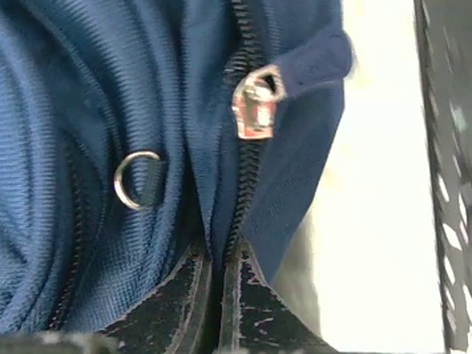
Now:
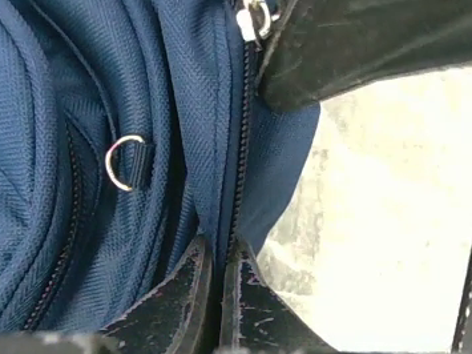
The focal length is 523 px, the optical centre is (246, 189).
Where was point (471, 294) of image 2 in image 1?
[431, 80]
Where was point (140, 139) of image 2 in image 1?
moved
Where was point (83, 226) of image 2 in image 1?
moved
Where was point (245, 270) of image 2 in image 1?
on the gripper
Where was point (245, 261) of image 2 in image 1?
on the gripper
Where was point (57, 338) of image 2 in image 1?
on the gripper
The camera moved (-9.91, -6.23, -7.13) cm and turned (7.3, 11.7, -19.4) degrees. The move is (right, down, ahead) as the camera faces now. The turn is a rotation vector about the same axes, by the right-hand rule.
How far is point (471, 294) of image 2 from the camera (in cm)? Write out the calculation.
In image 1: (431, 80)
Lens distortion: small
With the camera's turn undone = (431, 80) rotated by (-7.3, -11.7, 19.4) degrees = (331, 197)
Parallax in x = 331 - 471 = -140 px
Pixels from centre = 331 - 246 = 85 px
Depth = (focal length * move right - pixels from centre * move ahead) / parallax = (523 * (-9.91) - 85 * (-7.13)) / (-140) = (-5182.93 - (-606.05)) / (-140) = -4576.88 / (-140) = 32.7 cm
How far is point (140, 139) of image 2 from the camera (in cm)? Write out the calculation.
In image 1: it moved, so can't triangulate
Depth by eye ≈ 12.5 cm
